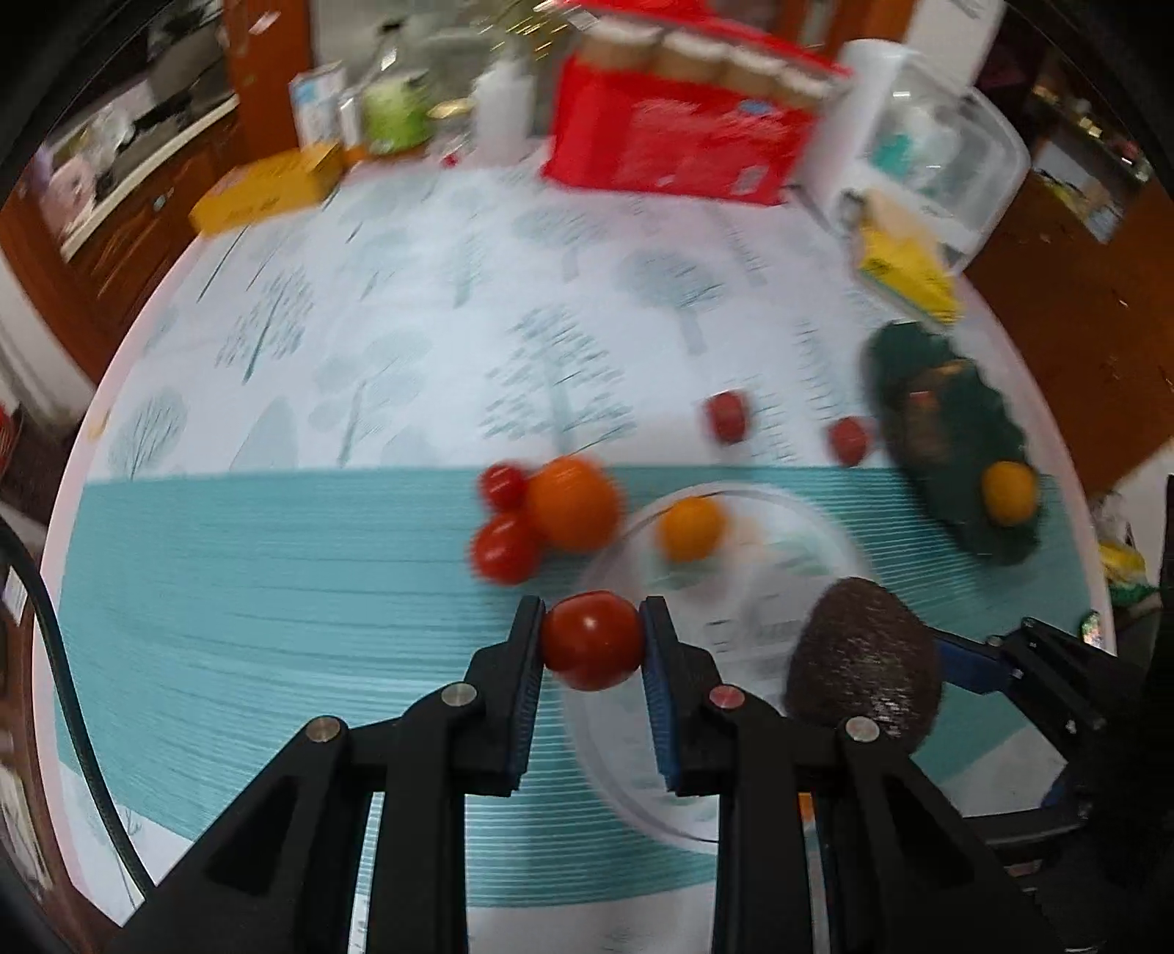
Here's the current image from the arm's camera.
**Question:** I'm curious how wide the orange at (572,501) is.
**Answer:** The real width of the orange at (572,501) is roughly 4.5 cm.

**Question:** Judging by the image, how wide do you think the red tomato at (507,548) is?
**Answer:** The span of the red tomato at (507,548) from edge to edge is 3.2 cm.

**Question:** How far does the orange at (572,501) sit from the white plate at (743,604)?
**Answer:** Straight-line distance, the white plate at (743,604) to the orange at (572,501): 10.7 cm.

